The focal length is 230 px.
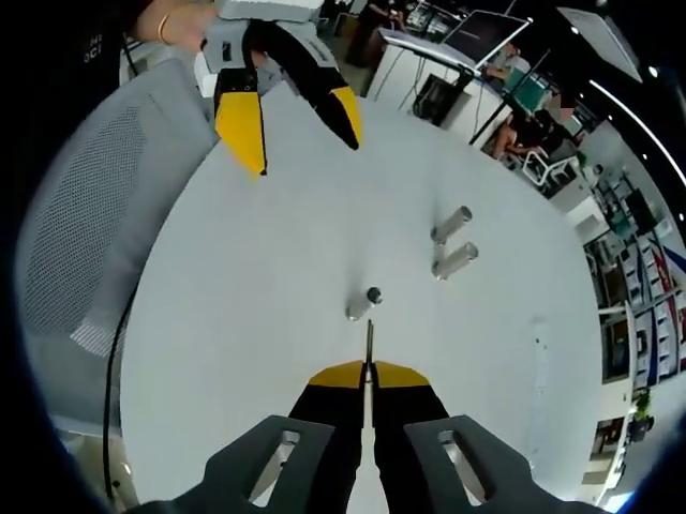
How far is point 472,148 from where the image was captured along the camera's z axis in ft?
1.62

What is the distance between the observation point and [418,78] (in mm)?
1302

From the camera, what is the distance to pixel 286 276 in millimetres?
224

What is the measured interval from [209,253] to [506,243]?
46.9cm

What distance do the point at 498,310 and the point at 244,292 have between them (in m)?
0.34

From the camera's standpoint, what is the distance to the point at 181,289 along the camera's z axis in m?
0.18

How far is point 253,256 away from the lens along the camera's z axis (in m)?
0.22

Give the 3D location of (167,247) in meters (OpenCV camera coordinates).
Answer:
(-0.214, -0.016, 0.191)

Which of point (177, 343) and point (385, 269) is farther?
point (385, 269)

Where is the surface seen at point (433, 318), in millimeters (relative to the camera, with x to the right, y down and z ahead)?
(91, 67, 255)

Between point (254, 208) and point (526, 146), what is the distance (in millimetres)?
2342

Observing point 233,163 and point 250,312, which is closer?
point 250,312

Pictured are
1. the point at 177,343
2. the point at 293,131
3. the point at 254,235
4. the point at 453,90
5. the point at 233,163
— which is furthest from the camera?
the point at 453,90

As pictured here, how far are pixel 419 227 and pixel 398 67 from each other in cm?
177.7

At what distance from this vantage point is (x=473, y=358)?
0.815 feet

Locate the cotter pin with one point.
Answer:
(370, 341)

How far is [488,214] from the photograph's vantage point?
381mm

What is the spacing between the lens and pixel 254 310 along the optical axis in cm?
20.1
